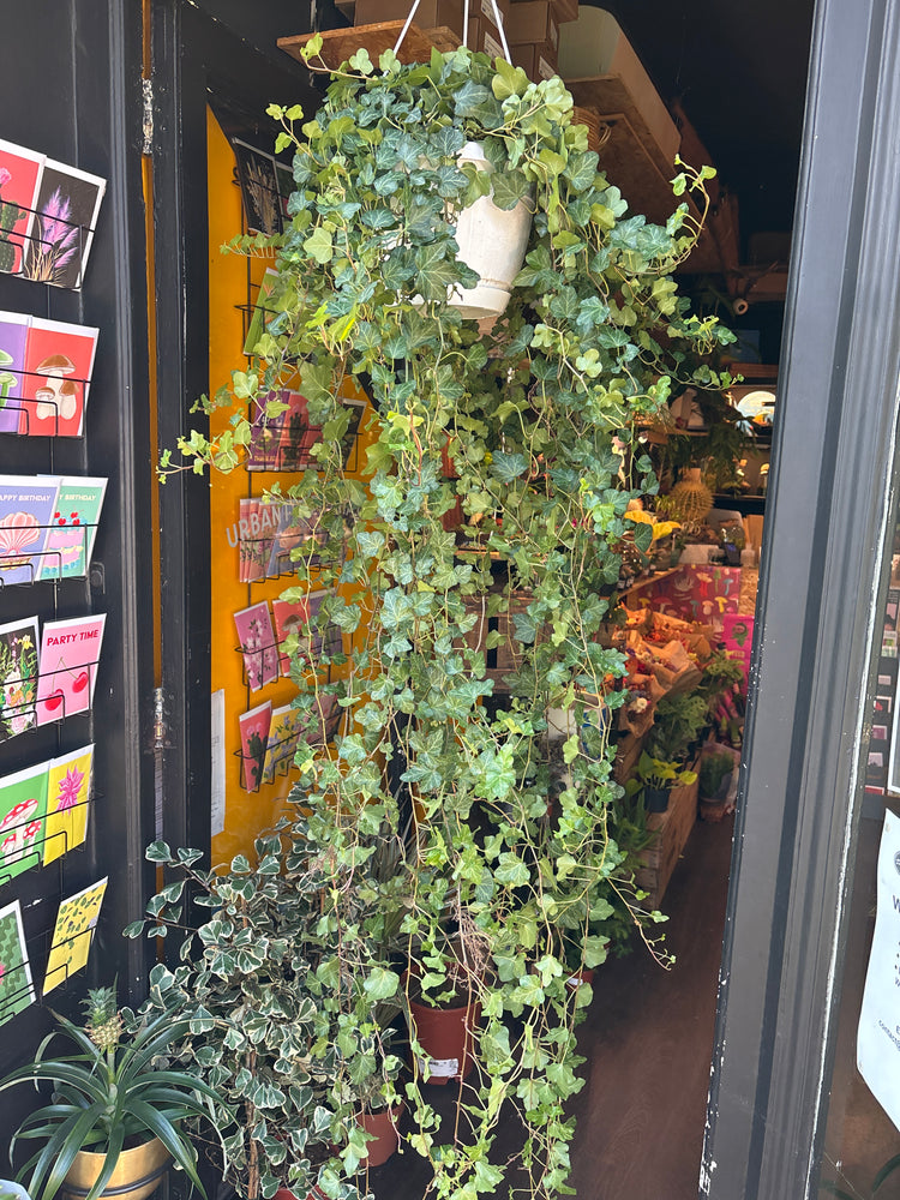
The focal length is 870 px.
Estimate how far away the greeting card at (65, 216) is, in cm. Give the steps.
Opposite edges: (76, 168), (48, 285)
True size ≈ 20.0 cm
Apparent size = √((76 - 48)² + (285 - 168)²) = 120 px
Distance from the camera = focal length × true size / apparent size = 870 × 20.0 / 120 = 145.0 cm
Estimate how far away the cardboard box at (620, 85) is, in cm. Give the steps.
Opposite edges: (579, 8), (671, 167)
True size ≈ 44.1 cm
Apparent size = √((671 - 579)² + (167 - 8)²) = 184 px
Distance from the camera = focal length × true size / apparent size = 870 × 44.1 / 184 = 208.5 cm
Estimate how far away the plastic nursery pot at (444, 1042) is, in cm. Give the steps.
Opposite edges: (444, 1008), (444, 1084)
True size ≈ 20.8 cm
Apparent size = 1084 - 1008 = 76 px
Distance from the camera = focal length × true size / apparent size = 870 × 20.8 / 76 = 238.1 cm
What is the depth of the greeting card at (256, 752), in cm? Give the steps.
Opposite edges: (262, 703), (249, 792)
True size ≈ 21.5 cm
Apparent size = √((262 - 249)² + (792 - 703)²) = 90 px
Distance from the camera = focal length × true size / apparent size = 870 × 21.5 / 90 = 207.8 cm
